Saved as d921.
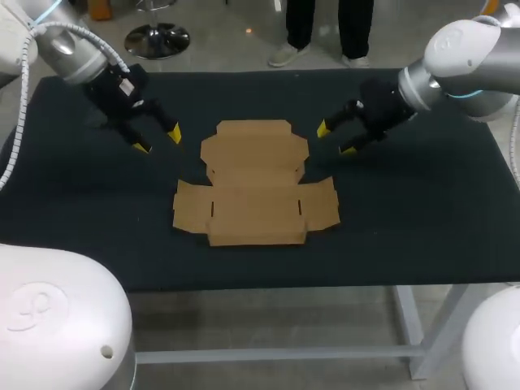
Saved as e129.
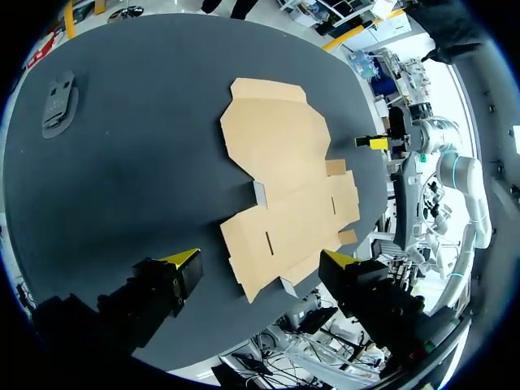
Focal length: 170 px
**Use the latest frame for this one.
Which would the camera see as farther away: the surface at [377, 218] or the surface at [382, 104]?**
The surface at [382, 104] is the farther one.

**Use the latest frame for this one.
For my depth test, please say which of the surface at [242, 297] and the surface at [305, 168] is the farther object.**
The surface at [305, 168] is farther.

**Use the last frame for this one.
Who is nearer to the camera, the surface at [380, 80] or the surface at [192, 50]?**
Closer: the surface at [192, 50]

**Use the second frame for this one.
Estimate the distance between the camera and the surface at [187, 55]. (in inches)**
8.1 in.

